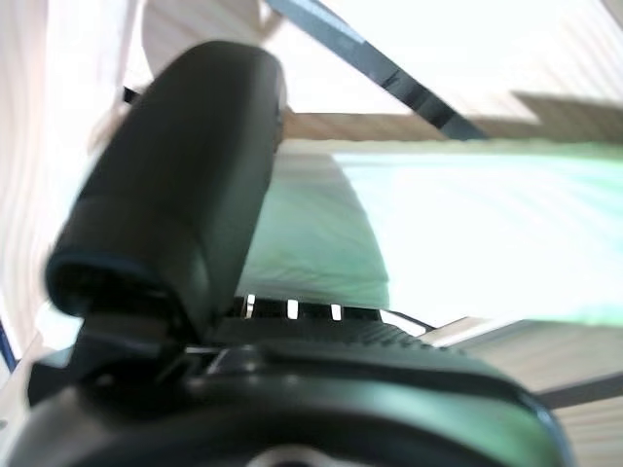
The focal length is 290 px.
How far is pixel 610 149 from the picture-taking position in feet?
0.440

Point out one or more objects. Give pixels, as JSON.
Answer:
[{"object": "cabbage", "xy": [467, 224]}]
